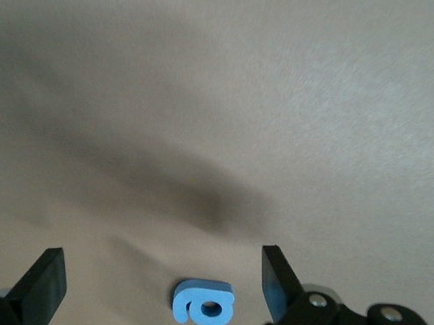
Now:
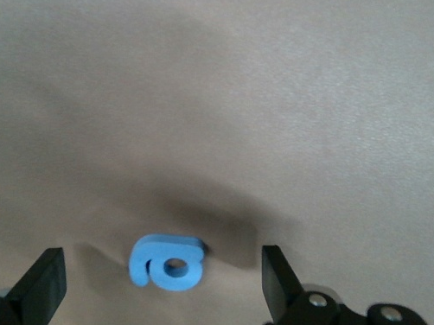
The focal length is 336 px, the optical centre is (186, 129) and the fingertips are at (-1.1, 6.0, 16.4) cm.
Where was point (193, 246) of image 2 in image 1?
[226, 291]
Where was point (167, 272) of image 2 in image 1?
[204, 312]
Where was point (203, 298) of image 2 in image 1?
out of view
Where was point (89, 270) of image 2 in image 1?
[140, 312]
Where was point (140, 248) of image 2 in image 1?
[182, 292]
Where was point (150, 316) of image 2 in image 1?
out of view
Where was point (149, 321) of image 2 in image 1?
out of view
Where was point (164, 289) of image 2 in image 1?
out of view
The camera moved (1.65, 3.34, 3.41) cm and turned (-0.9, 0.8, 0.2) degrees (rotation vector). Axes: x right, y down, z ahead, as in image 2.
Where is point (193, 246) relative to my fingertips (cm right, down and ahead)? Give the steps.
Same point in image 1: (226, 291)
Lens distortion: small
Without the rotation = (226, 291) rotated by (0.9, -0.8, -0.2) degrees = (222, 284)
Parallax in y = 284 - 246 = 38 px
Pixels from centre = 284 - 129 = 155 px
Depth = (focal length * move down - pixels from centre * move ahead) / parallax = (336 * 3.34 - 155 * 3.41) / 38 = (1122.24 - 528.55) / 38 = 593.69 / 38 = 15.6 cm
Right of the camera = (x - centre x) * depth / focal length = (193 - 186) * 15.6 / 336 = 0.3 cm
Down from the camera = (y - centre y) * depth / focal length = (246 - 129) * 15.6 / 336 = 5.4 cm
Offset = (right, down, depth) - fingertips = (0.3, 5.4, 15.6) - (-1.1, 6.0, 16.4) = (1.4, -0.6, -0.8) cm
Is that point where the fingertips would close? yes
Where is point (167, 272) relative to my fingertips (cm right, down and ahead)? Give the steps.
Same point in image 1: (204, 312)
Lens distortion: small
Without the rotation = (204, 312) rotated by (0.9, -0.8, -0.2) degrees = (200, 305)
Parallax in x = 200 - 167 = 33 px
Pixels from centre = 200 - 186 = 14 px
Depth = (focal length * move right - pixels from centre * move ahead) / parallax = (336 * 1.65 - 14 * 3.41) / 33 = (554.4 - 47.74) / 33 = 506.66 / 33 = 15.4 cm
Right of the camera = (x - centre x) * depth / focal length = (167 - 186) * 15.4 / 336 = -0.9 cm
Down from the camera = (y - centre y) * depth / focal length = (272 - 129) * 15.4 / 336 = 6.6 cm
Offset = (right, down, depth) - fingertips = (-0.9, 6.6, 15.4) - (-1.1, 6.0, 16.4) = (0.2, 0.6, -1.0) cm
Is that point where the fingertips would close? yes
